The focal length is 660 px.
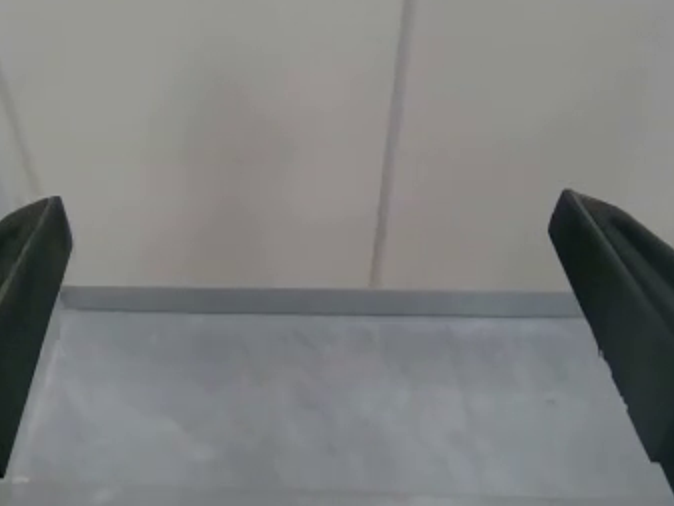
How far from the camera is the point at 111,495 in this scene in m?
0.753

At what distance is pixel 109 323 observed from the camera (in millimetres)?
923

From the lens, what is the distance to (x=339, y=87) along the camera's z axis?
642mm

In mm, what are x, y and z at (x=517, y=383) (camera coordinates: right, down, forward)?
(238, 173, 911)

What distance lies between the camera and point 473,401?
88.7 cm

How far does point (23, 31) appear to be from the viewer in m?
0.579

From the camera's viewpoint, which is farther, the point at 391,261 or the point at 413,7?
the point at 391,261

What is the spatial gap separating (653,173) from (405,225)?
0.875 ft

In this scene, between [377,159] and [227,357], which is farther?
[227,357]

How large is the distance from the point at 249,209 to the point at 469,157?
0.245 metres

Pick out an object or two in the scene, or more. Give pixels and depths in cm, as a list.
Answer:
- pale floor (309, 415): 85.0 cm

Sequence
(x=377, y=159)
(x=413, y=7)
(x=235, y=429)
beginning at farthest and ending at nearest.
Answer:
1. (x=235, y=429)
2. (x=377, y=159)
3. (x=413, y=7)

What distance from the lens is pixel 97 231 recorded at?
2.456 feet

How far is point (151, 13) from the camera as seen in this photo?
57.7cm

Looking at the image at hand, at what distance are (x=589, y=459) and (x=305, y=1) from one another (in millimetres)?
636

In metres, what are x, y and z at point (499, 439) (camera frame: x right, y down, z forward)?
(0.200, 0.232, 0.849)

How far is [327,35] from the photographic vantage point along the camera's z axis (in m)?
0.605

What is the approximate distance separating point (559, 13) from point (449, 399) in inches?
19.49
